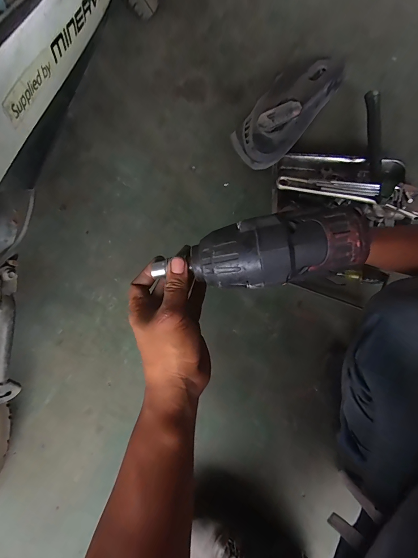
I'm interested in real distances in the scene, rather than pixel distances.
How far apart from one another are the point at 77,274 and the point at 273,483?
65.6 cm

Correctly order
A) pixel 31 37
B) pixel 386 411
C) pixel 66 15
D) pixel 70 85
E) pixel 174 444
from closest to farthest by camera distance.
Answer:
pixel 174 444 → pixel 386 411 → pixel 31 37 → pixel 66 15 → pixel 70 85

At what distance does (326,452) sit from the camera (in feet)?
1.958

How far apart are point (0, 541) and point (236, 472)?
1.608ft

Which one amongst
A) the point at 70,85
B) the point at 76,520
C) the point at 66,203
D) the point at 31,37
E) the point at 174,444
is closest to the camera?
the point at 174,444

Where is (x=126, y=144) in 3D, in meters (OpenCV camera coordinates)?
(-0.235, -0.381, 0.801)

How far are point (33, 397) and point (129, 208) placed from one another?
50.0 cm

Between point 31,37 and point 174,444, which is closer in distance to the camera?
point 174,444

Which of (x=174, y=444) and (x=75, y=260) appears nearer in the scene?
(x=174, y=444)

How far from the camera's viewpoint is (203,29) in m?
0.942

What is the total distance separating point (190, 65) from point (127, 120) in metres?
0.299

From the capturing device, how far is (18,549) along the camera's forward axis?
0.568 meters

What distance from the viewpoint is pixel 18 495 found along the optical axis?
586 millimetres

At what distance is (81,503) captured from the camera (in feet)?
1.984

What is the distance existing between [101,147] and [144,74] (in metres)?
0.296

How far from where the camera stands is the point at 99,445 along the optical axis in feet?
2.097

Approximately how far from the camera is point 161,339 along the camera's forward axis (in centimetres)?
24.0

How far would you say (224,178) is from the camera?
0.764 m

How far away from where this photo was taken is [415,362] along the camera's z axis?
27.8cm

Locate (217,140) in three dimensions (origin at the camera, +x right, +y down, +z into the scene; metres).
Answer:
(0.022, -0.367, 0.753)

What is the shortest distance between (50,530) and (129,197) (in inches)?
30.11

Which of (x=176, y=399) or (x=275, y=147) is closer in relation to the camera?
(x=176, y=399)

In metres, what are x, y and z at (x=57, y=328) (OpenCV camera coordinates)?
(-0.361, 0.118, 0.676)
